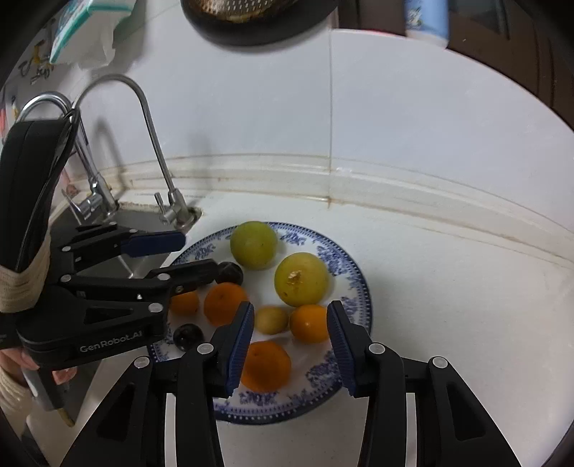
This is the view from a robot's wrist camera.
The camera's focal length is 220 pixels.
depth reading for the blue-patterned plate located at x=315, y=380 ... 14.2 cm
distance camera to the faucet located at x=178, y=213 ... 30.6 cm
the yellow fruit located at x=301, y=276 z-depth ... 17.2 cm
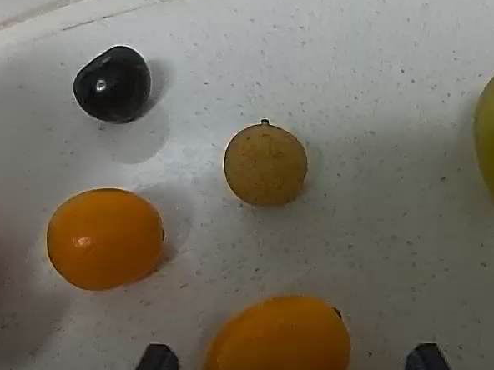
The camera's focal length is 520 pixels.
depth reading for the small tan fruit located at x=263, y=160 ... 14.8 cm
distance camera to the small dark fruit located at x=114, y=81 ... 17.9 cm
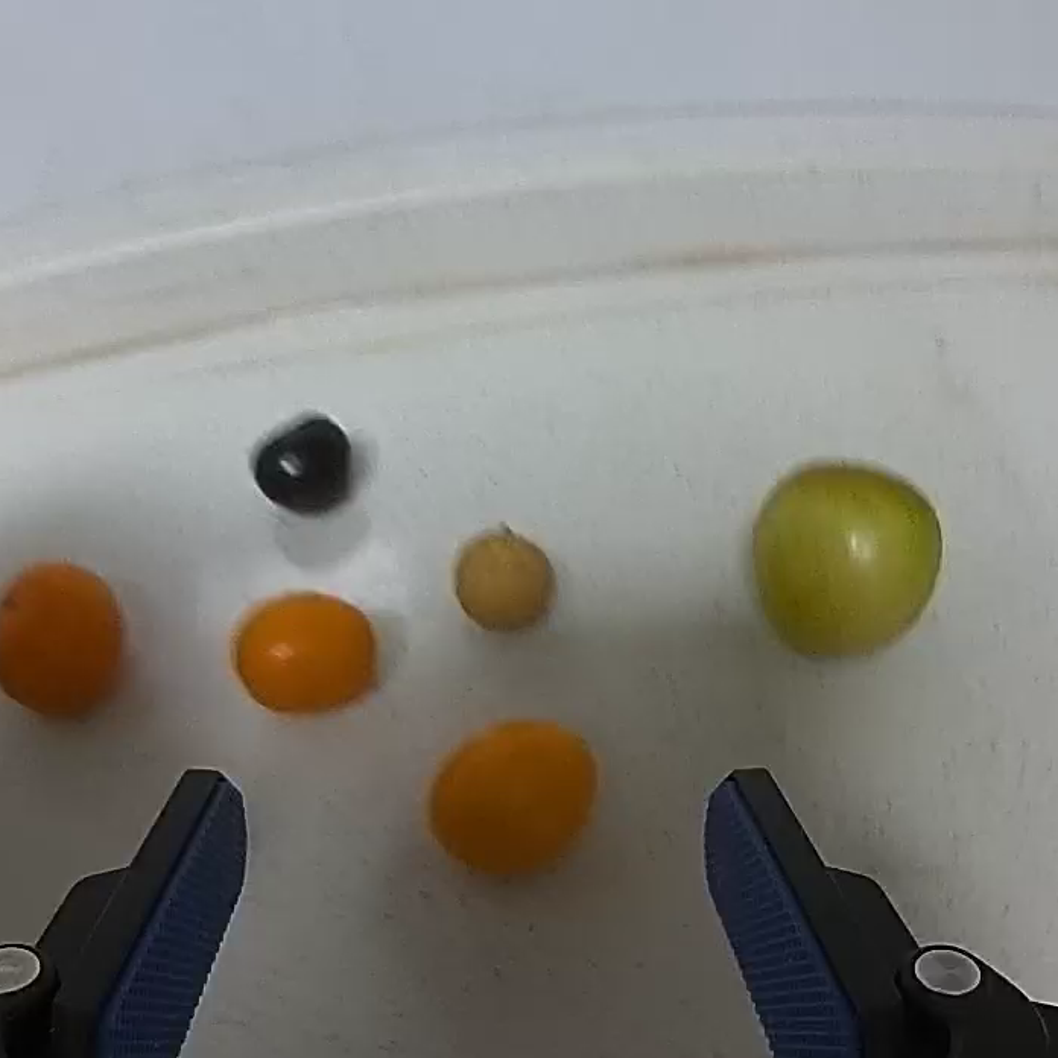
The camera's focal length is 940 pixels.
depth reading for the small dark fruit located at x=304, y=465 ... 27.0 cm
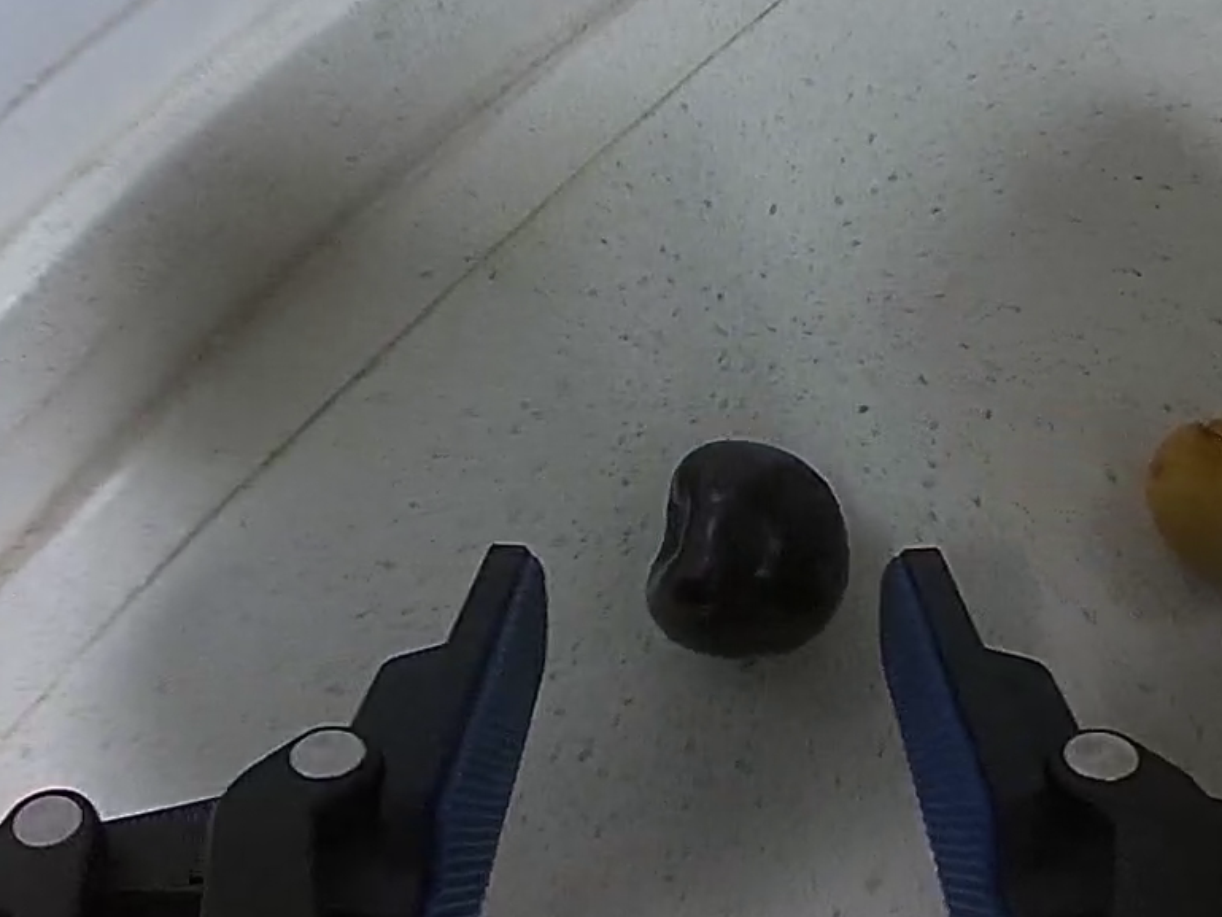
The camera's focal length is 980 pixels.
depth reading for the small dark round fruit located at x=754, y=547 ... 12.5 cm
